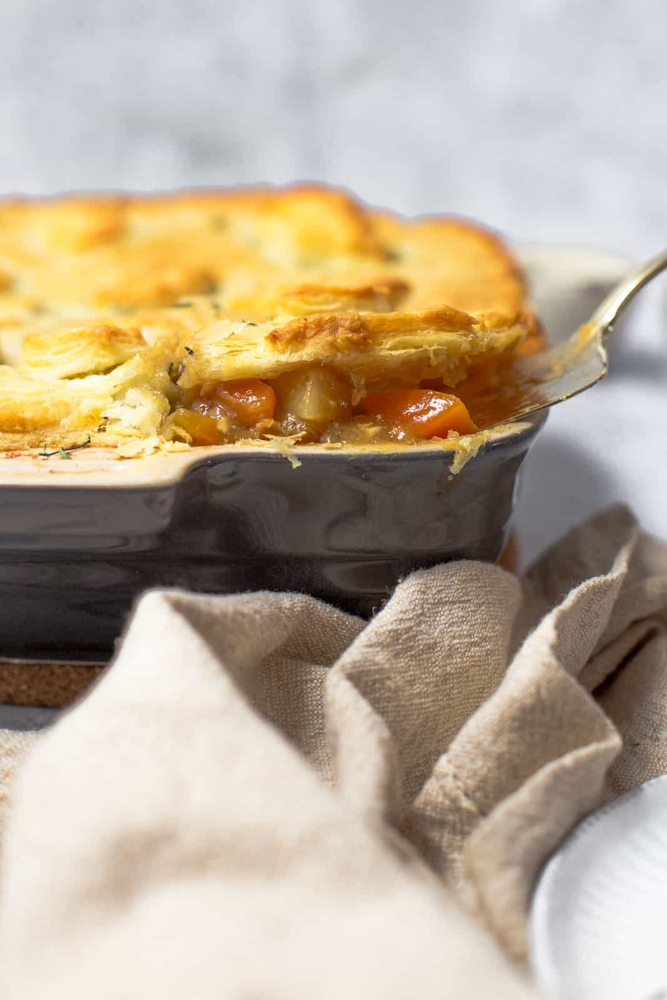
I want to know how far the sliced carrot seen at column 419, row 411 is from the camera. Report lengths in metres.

around 0.392 m

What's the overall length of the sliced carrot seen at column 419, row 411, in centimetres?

around 2.7 cm

